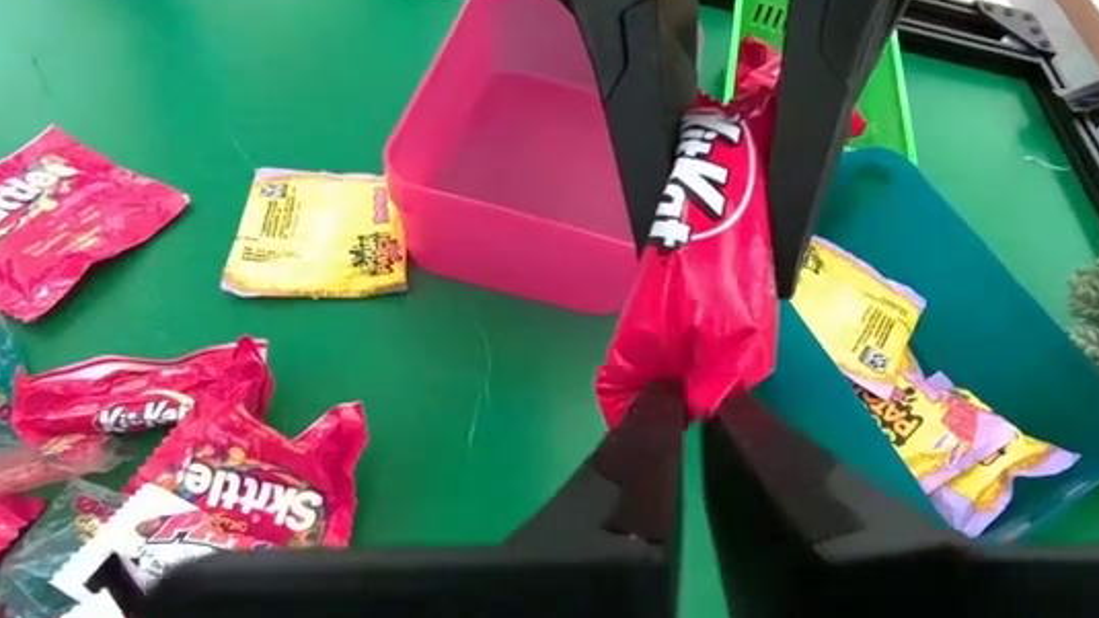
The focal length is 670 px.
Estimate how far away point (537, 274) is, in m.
0.31
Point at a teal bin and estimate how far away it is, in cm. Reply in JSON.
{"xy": [989, 337], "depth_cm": 33.3}
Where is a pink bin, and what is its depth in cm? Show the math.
Location: (502, 171)
Edge pixels: (463, 8), (531, 298)
Size in the image = sqrt((531 - 463)^2 + (298 - 8)^2) = 298 px
True size ≈ 15.6 cm
Distance = focal length * true size / size in the image = 670 * 15.6 / 298 = 35.1 cm
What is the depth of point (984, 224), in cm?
44.6
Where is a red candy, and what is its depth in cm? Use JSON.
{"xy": [62, 208], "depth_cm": 29.0}
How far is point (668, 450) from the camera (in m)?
0.08
